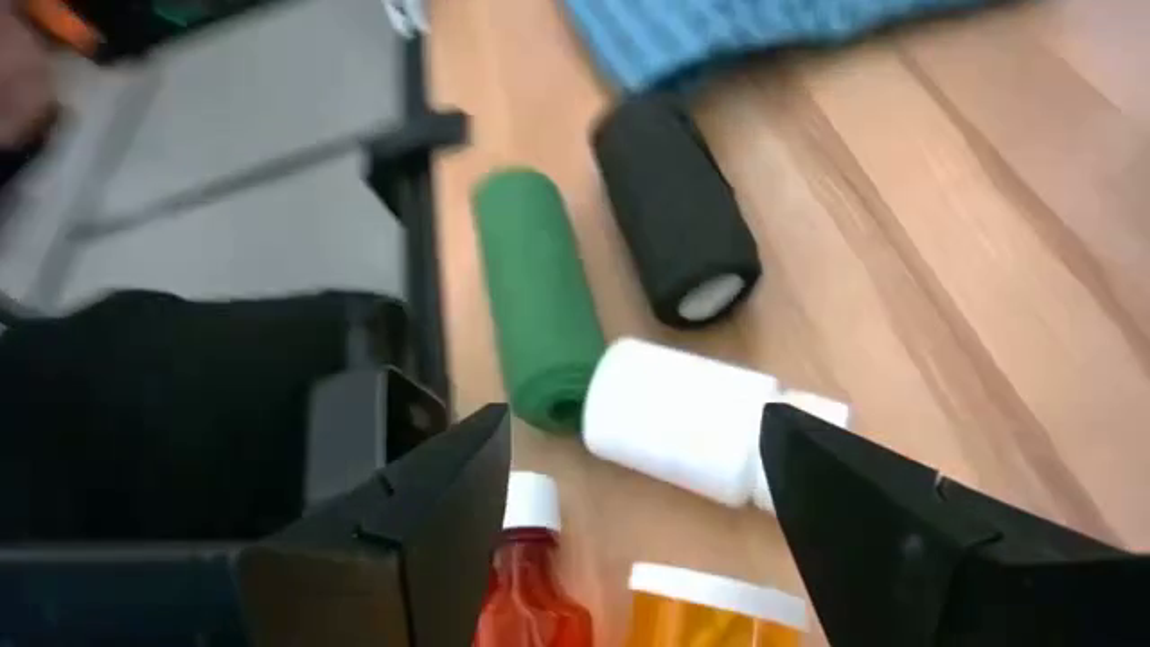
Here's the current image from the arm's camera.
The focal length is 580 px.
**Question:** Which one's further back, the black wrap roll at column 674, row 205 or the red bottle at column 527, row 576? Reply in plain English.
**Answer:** The black wrap roll is more distant.

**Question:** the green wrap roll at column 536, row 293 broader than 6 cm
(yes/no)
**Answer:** no

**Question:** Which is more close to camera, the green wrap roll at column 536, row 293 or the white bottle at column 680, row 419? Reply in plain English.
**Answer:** The white bottle, I think.

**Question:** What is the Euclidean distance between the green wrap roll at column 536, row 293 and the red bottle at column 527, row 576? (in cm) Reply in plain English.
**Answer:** Around 8.7 cm.

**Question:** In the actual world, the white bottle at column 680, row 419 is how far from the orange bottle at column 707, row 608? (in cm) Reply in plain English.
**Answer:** Straight line: 4.7 cm.

